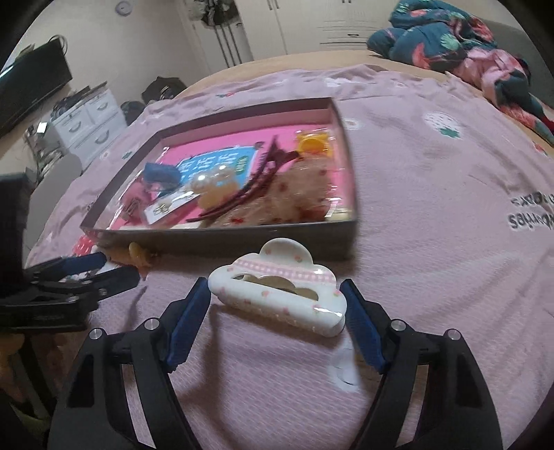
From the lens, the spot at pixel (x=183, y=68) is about 211.5 centimetres away.
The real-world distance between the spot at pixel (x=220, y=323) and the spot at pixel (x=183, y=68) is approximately 324.4 centimetres.
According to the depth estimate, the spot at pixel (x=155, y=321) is 6.9 centimetres from the camera.
